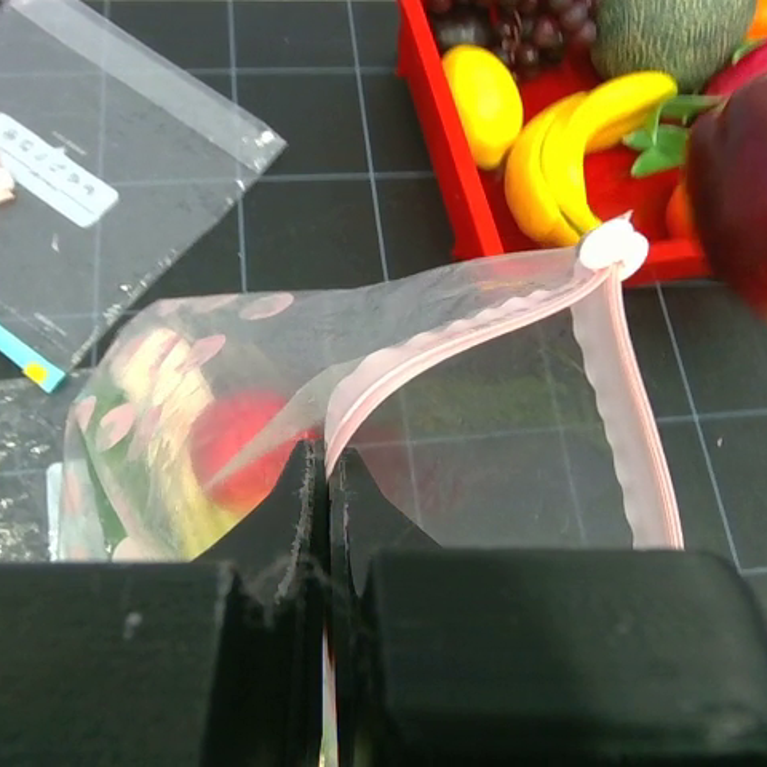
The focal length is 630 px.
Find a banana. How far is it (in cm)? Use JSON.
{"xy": [622, 103], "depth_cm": 44.9}
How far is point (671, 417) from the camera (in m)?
0.447
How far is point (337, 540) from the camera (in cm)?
9.0
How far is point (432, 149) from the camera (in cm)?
49.2
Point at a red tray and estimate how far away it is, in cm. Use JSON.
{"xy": [484, 224], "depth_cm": 39.2}
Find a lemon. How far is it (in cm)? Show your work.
Position in the image: (488, 99)
Edge pixels: (469, 46), (506, 154)
Span in the image = √((506 − 469)² + (154 − 46)²) = 114 px
Physical span ≈ 8.5 cm
Depth = focal length × physical span ÷ span in the image = 630 × 8.5 ÷ 114 = 47.0 cm
